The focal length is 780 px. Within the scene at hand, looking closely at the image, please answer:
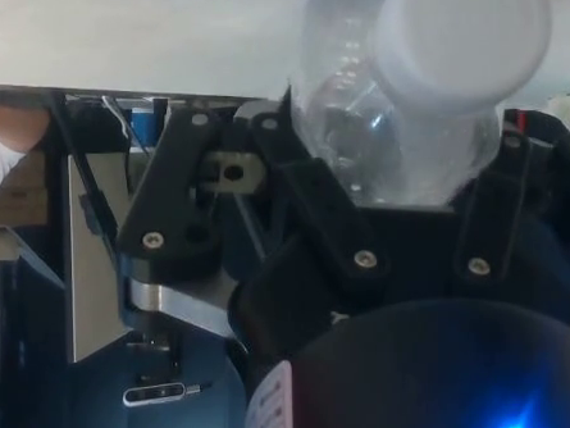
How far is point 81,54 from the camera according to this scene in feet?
1.380

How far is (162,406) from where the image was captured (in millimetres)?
2306

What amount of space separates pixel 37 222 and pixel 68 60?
3118 mm

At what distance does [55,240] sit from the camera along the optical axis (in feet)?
11.564

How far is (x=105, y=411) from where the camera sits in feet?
9.563

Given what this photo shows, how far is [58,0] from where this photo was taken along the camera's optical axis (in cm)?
27.8

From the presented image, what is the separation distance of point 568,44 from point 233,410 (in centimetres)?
167.5

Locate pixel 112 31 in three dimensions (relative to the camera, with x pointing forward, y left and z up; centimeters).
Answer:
(34.6, 7.7, 8.2)

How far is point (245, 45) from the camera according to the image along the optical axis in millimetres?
384

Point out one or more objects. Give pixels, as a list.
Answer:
- bottle (416, 76)

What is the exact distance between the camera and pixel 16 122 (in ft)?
5.622

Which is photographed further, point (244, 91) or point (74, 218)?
point (74, 218)

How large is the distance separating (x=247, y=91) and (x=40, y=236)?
3.034 meters

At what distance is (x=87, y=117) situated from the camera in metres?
1.682

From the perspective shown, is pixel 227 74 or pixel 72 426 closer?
pixel 227 74

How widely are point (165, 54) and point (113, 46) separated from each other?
0.115 feet

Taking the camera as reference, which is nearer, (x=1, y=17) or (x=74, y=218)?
(x=1, y=17)

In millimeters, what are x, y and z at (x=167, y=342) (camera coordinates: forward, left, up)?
(1113, 168, -183)
